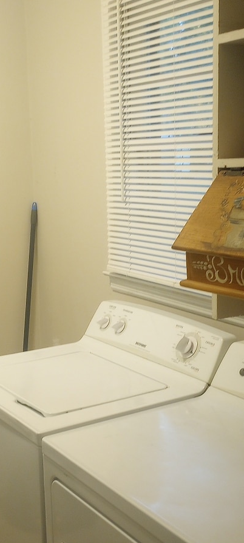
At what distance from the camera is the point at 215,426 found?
1606 mm

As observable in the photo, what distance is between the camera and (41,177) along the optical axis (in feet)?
10.2

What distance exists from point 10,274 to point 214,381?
61.9 inches

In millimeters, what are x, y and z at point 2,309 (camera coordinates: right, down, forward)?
(-572, 182, 3175)

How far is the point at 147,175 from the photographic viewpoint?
2408 millimetres

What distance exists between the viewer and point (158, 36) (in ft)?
7.44

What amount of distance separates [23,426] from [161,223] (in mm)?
1014

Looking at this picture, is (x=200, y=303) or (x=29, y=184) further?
(x=29, y=184)

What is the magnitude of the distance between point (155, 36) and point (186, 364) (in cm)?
111

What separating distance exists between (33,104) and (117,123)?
0.74 metres

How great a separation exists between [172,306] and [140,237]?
29 centimetres

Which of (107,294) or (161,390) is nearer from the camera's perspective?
(161,390)

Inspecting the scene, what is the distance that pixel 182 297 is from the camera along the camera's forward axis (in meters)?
2.34

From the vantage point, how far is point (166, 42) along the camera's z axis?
7.33 feet

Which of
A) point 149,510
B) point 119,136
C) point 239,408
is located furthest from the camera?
point 119,136

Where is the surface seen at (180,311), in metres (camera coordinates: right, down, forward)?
(0.21, 0.14, 2.38)

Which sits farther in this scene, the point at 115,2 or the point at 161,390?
the point at 115,2

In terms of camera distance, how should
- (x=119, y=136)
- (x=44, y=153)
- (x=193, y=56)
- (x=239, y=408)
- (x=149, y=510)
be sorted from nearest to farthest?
1. (x=149, y=510)
2. (x=239, y=408)
3. (x=193, y=56)
4. (x=119, y=136)
5. (x=44, y=153)

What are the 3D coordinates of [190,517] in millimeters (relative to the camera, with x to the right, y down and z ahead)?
(122, 441, 1179)

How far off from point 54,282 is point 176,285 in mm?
921

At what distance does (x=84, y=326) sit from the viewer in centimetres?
291

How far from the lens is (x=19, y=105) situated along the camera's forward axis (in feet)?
10.2

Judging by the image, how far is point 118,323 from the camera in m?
2.30
